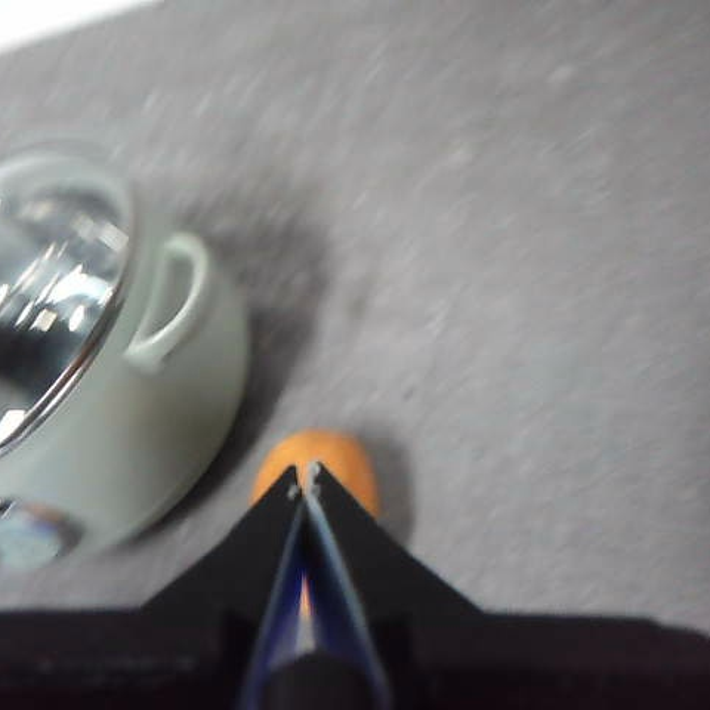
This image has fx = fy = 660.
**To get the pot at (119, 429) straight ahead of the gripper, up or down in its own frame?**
Down

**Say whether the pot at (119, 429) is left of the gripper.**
Yep

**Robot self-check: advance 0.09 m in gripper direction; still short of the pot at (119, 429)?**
Yep

